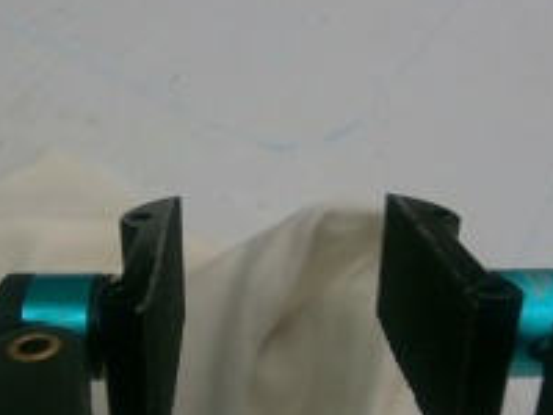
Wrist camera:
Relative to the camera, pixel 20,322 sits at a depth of 7.7 cm.
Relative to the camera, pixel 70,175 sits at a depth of 21.0 cm.
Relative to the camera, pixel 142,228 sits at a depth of 9.3 cm.
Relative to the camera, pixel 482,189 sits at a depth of 21.6 cm.
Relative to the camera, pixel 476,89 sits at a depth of 24.9 cm.
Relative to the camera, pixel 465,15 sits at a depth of 28.0 cm.
